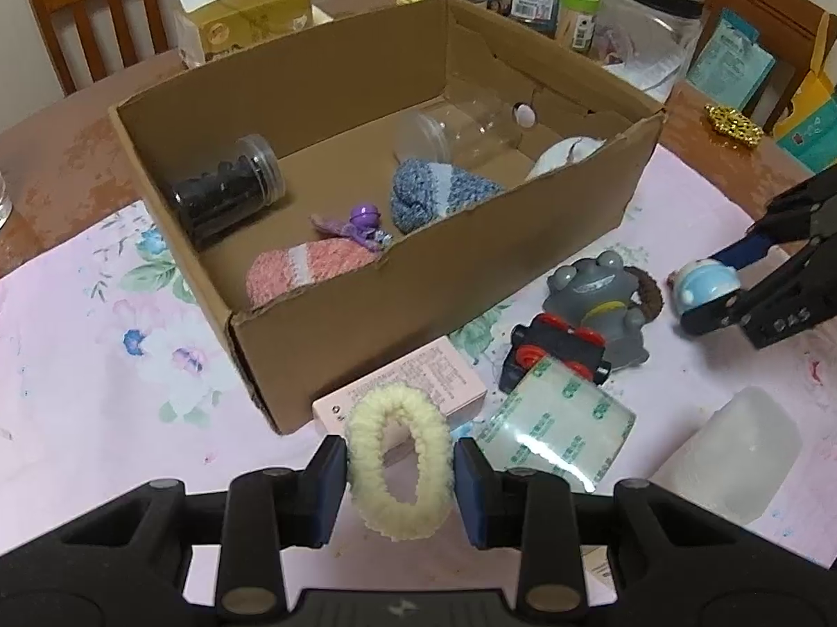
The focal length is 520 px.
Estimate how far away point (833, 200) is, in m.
0.214
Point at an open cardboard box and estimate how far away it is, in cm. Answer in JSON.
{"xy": [338, 339], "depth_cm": 22.4}
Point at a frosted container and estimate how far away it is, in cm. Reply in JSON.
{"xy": [740, 456], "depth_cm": 17.6}
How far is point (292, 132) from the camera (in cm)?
38.5
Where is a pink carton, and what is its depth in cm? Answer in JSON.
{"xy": [448, 376], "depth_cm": 25.6}
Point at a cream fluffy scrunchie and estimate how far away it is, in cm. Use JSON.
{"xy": [363, 436], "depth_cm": 14.6}
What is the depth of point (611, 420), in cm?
18.9
